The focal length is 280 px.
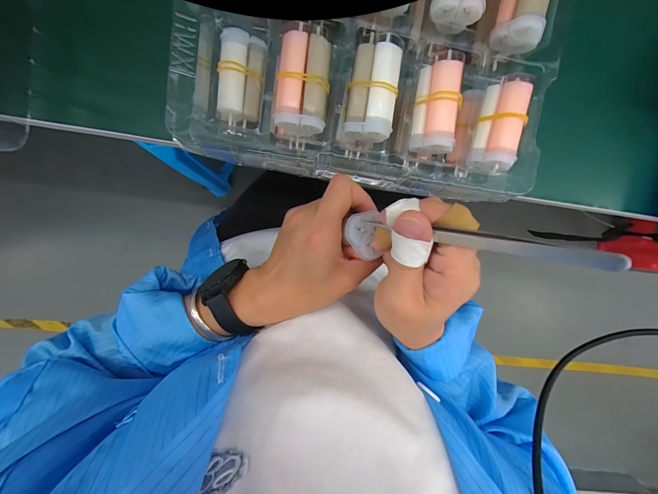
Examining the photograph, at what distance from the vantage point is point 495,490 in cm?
15.9

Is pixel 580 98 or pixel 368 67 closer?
pixel 368 67

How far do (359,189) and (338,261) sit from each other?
5.7 cm

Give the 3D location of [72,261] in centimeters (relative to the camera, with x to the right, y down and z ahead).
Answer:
(-108.3, 6.2, 118.3)

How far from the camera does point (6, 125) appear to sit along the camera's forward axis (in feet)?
0.740

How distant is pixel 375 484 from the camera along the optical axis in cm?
16.2

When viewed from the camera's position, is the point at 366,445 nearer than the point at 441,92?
Yes

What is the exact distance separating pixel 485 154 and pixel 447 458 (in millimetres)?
217

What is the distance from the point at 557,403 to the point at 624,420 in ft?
0.875

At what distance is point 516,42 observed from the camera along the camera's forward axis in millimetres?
224

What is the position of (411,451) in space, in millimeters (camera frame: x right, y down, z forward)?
(50, 124, 171)

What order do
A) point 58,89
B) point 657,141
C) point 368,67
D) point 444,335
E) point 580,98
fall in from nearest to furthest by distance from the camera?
point 368,67 < point 444,335 < point 58,89 < point 657,141 < point 580,98

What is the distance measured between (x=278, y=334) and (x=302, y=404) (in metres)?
0.066

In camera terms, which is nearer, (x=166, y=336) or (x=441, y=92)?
(x=441, y=92)

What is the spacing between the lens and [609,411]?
145.9 cm

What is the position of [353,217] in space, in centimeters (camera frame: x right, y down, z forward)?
(1.7, -2.1, 20.2)

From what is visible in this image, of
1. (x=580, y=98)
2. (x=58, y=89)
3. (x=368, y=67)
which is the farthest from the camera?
(x=580, y=98)

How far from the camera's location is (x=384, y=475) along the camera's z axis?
165 millimetres

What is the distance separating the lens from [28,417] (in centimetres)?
18.1

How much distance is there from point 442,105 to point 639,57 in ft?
0.989

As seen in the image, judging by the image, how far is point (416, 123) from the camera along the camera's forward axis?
221 millimetres

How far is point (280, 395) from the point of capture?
0.572 ft

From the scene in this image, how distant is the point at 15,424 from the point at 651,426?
2.211m
